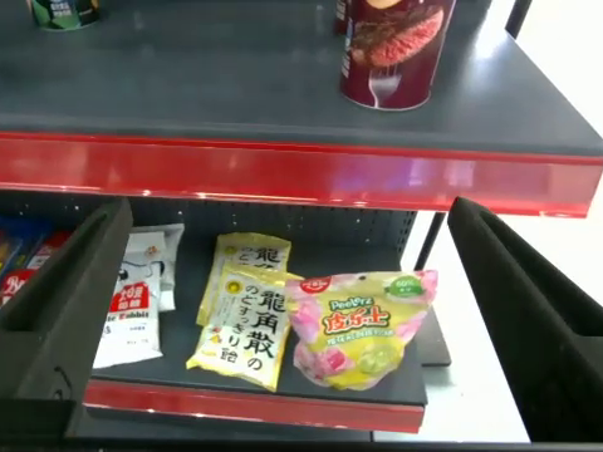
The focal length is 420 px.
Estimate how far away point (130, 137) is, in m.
0.278
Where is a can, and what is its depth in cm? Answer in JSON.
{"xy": [398, 26], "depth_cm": 25.4}
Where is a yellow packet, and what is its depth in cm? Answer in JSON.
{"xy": [245, 332], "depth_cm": 62.2}
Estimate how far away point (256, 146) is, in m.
0.270
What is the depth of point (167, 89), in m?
0.320
